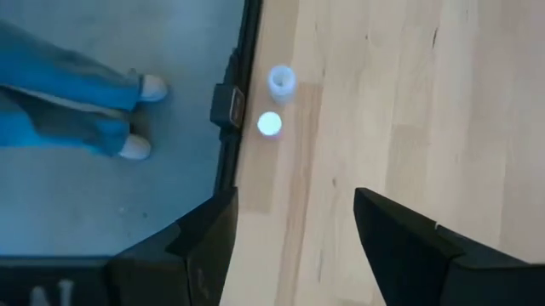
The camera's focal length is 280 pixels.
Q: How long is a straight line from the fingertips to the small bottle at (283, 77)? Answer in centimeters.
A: The fingertips are 22.7 centimeters from the small bottle at (283, 77).
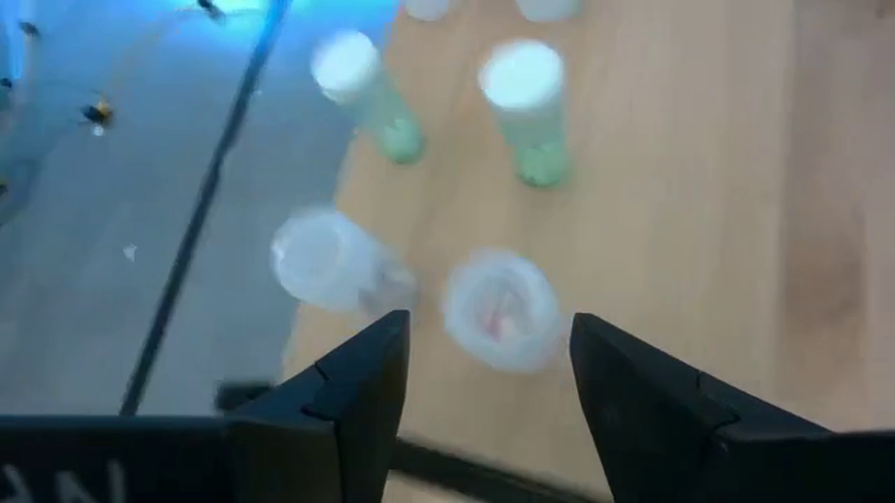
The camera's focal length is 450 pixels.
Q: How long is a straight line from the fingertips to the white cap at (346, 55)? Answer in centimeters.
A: The fingertips are 13.0 centimeters from the white cap at (346, 55).
